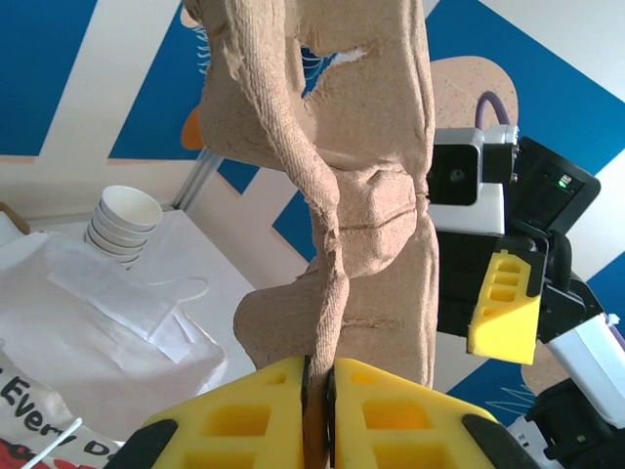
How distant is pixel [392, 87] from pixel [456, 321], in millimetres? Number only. 186
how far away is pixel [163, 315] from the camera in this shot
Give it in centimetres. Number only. 37.4
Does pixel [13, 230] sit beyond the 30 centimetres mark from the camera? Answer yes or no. Yes
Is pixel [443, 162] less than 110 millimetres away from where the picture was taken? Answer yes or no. No
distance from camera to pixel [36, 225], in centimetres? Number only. 68.2
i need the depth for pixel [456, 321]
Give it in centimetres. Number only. 24.7
